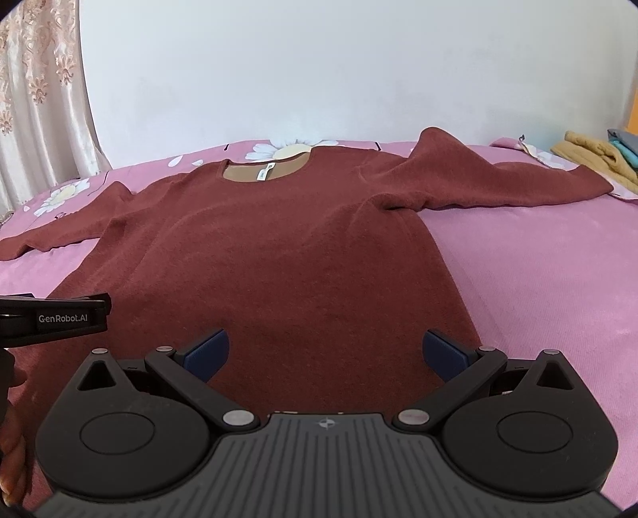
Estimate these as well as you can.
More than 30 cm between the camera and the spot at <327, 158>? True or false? true
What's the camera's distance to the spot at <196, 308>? about 23.3 cm
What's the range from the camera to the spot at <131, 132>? about 50.7 cm
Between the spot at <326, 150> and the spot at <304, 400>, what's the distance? about 39.4 cm
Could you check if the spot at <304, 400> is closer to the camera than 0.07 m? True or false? false
